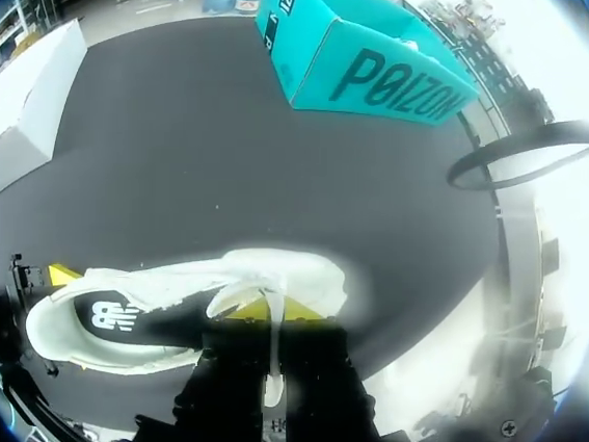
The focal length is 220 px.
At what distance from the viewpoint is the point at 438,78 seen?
9.37 inches

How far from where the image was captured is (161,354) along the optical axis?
0.493 feet

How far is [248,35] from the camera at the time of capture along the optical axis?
30.1 cm

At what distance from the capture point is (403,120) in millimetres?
367

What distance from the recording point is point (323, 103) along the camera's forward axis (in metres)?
0.285

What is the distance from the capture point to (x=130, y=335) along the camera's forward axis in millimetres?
140

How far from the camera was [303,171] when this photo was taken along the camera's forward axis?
0.269 m

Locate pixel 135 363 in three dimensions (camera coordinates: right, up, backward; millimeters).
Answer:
(-140, -132, -128)

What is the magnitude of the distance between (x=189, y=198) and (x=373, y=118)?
31.9 centimetres

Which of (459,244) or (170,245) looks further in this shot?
(459,244)

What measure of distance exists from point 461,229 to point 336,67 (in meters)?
0.397

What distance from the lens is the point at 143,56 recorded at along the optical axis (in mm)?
227

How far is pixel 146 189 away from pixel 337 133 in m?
0.265

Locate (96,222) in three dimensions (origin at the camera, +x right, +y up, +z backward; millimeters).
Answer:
(-227, -3, -176)

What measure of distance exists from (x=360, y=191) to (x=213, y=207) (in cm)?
19.3

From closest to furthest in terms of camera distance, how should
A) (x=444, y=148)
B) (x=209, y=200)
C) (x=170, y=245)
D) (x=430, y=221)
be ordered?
(x=170, y=245), (x=209, y=200), (x=430, y=221), (x=444, y=148)

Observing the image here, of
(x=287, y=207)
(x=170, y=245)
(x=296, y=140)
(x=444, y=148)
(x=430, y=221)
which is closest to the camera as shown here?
(x=170, y=245)

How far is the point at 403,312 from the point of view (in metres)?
0.277

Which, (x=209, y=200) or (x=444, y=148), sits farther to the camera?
(x=444, y=148)

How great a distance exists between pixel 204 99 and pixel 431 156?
1.402 ft

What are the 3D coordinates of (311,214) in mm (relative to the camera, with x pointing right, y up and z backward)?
(20, 7, -260)

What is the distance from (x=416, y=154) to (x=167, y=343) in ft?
1.531

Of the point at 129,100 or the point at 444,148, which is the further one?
the point at 444,148
